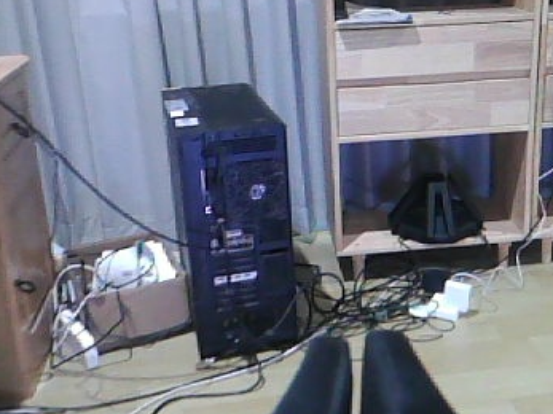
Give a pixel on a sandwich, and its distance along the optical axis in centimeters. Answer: Not in view
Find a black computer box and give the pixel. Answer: (233, 217)
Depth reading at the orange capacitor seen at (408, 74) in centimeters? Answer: Not in this picture
